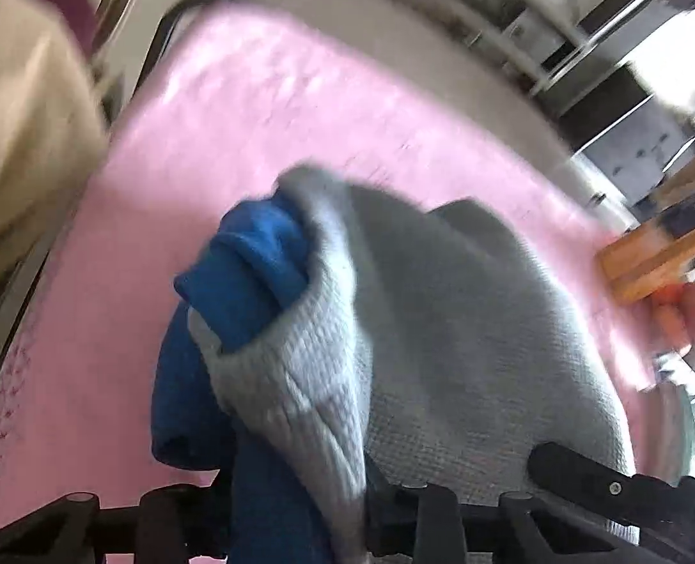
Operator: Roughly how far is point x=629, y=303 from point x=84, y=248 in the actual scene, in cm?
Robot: 66.5
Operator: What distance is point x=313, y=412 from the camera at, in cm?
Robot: 10.2
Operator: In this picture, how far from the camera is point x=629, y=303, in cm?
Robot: 60.3
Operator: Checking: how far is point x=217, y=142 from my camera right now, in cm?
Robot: 29.7
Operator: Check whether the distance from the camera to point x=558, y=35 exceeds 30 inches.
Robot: yes
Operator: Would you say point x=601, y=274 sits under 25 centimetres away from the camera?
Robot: no
